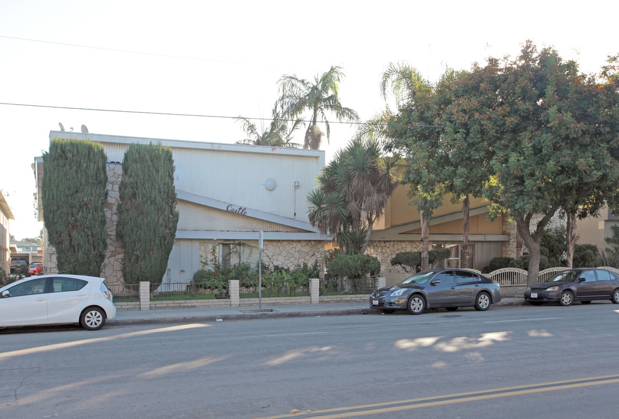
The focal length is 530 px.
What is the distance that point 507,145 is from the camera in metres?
19.6

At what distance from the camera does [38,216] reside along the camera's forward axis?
81.2ft

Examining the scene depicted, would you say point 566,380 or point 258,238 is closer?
point 566,380

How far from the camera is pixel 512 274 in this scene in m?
24.6

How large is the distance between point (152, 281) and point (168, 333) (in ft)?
21.4

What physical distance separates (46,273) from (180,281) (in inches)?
206

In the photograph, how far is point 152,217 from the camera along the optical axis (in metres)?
19.3

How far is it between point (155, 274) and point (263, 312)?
181 inches

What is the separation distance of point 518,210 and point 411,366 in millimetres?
12335

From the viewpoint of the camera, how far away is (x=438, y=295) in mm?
17375

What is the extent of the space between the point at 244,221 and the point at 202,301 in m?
5.60

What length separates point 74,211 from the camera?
18719 millimetres

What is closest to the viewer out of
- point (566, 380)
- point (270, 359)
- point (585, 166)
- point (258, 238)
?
point (566, 380)

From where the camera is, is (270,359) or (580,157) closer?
(270,359)

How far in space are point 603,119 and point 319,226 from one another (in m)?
11.4

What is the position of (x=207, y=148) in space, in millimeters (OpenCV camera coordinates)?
(-4559, -2715, 23641)

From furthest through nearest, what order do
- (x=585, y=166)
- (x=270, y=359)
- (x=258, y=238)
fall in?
(x=258, y=238) > (x=585, y=166) > (x=270, y=359)

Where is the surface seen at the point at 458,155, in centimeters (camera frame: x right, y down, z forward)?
(562, -203, 1992)

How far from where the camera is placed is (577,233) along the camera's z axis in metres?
35.6

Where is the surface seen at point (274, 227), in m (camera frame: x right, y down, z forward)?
(-1.62, 0.84, 24.36)

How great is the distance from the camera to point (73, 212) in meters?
18.7

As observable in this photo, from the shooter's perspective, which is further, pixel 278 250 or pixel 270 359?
pixel 278 250

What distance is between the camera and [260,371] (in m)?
8.38
